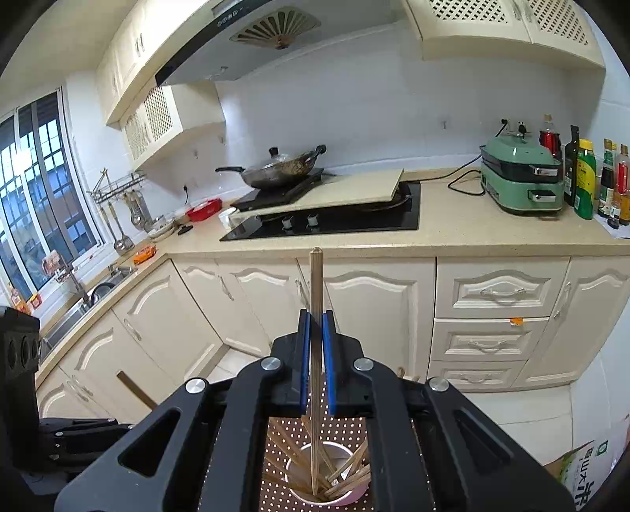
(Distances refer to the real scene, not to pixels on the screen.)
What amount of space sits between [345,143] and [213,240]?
2.425ft

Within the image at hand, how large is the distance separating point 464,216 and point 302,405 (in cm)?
69.1

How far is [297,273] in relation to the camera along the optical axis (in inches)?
30.27

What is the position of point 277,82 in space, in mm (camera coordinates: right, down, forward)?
(-184, -860, 956)

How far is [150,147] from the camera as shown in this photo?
3.654 ft

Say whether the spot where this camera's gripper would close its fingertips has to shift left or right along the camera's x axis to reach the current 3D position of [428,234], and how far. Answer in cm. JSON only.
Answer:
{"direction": "right", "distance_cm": 28.8}

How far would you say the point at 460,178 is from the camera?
0.833m

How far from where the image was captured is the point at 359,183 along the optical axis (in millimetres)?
820

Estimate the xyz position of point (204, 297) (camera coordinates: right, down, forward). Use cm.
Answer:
(-57.6, 20.7, 116.2)

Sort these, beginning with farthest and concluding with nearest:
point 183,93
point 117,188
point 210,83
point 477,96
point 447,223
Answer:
1. point 117,188
2. point 210,83
3. point 183,93
4. point 477,96
5. point 447,223

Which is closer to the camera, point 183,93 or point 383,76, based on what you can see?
point 383,76

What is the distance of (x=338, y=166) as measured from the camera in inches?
43.33

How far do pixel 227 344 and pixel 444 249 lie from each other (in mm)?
1362

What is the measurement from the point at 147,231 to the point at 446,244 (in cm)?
175.4

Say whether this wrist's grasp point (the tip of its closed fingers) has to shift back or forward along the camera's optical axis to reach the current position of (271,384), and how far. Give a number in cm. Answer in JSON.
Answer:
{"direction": "back", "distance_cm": 5.7}

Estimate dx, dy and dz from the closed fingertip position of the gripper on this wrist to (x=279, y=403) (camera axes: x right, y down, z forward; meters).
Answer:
(-0.012, 0.008, -0.065)

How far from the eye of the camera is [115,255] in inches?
48.78

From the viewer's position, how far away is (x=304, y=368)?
0.258 ft

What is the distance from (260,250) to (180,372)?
0.964 m

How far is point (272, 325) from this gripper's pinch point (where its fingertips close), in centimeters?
95.3

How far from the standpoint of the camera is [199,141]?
4.383 feet

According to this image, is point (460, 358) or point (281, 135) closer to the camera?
point (460, 358)

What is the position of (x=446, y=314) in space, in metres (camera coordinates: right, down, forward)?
(0.383, 0.166, 0.614)

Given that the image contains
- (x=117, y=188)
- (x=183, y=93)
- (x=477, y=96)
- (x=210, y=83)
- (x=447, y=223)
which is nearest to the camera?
(x=447, y=223)

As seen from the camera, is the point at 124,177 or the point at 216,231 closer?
the point at 216,231

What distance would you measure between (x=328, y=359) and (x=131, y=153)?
1886 mm

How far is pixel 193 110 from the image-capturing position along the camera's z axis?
0.974 m
